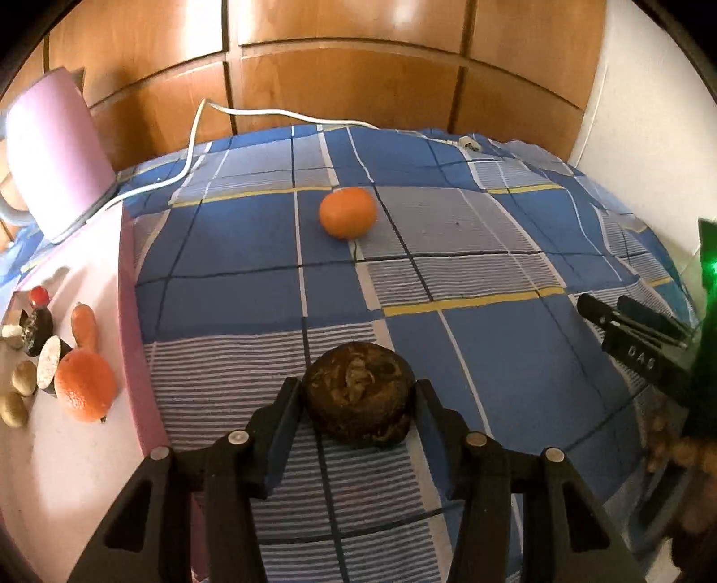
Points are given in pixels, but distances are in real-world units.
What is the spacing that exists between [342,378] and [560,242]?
0.894 feet

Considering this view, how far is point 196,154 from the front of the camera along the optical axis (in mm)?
299

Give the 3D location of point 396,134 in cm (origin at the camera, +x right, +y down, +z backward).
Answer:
(5.2, -22.8, -29.9)

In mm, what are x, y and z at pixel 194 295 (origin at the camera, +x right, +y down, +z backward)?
(-102, -11, -152)

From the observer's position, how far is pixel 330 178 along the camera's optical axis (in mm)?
255

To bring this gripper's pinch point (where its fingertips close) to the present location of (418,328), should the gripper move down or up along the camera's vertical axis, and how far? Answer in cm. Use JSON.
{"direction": "up", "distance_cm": 2.6}

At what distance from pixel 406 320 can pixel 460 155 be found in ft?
0.830

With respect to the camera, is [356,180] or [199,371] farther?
[356,180]

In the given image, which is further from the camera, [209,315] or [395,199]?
[395,199]

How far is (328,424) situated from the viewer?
0.318 ft

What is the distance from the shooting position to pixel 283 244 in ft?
0.616

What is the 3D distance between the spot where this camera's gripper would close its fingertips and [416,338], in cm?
4.1

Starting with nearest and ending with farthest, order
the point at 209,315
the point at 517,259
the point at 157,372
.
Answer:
the point at 157,372 < the point at 209,315 < the point at 517,259

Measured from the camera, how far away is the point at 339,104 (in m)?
0.350

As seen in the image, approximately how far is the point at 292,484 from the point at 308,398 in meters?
0.038

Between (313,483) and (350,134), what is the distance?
14.59 inches

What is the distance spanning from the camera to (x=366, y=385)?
0.323ft

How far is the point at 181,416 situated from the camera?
0.347 ft

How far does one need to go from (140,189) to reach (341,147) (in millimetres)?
261

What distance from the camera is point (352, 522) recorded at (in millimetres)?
85

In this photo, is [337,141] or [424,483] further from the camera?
[337,141]

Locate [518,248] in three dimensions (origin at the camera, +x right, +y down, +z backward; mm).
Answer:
(144, -57, -209)

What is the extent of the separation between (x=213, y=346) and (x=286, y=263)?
74mm

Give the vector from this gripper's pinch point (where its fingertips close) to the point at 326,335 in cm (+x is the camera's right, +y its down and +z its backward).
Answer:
(-1.5, -2.3, -1.3)

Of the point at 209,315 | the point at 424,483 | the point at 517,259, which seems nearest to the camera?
the point at 424,483

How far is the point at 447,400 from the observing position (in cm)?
12.3

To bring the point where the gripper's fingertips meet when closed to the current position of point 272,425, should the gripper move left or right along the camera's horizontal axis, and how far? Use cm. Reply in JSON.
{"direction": "left", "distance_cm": 2.6}
